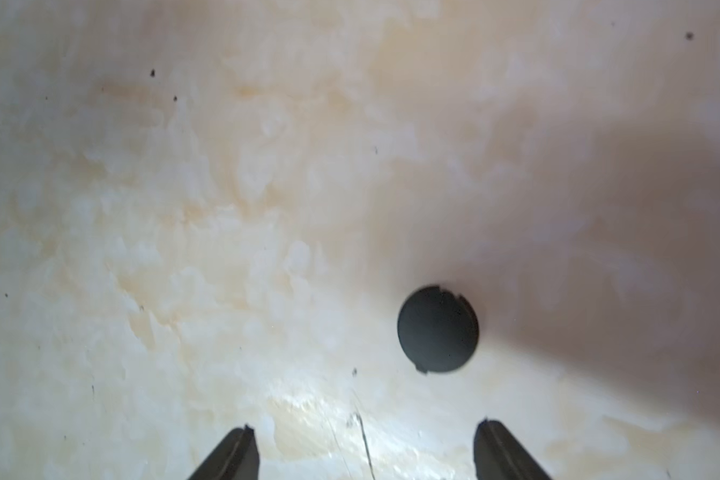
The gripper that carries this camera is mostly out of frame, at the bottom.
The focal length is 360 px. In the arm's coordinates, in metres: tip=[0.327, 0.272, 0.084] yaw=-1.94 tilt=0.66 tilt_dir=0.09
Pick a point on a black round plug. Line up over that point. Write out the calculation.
Black round plug: pixel (439, 330)
Going straight down, the gripper lands at: (421, 380)
Error right in the image ≈ 0.010 m
Error up in the image ≈ 0.022 m
Image right, in the arm's axes = (cos(yaw), sin(yaw)) = (cos(-1.94), sin(-1.94)) = (-0.361, -0.933)
Image up, in the arm's axes = (-sin(yaw), cos(yaw)) = (0.933, -0.361)
Move = error right × image right + error up × image up = 0.010 × (-0.361, -0.933) + 0.022 × (0.933, -0.361) = (0.017, -0.017) m
Target = tip + move = (0.327, 0.272) + (0.017, -0.017) = (0.344, 0.255) m
Distance to move = √(0.017² + (-0.017)²) = 0.024 m
Lined up to begin with (within 0.02 m)? 0.024 ≥ 0.02, so no
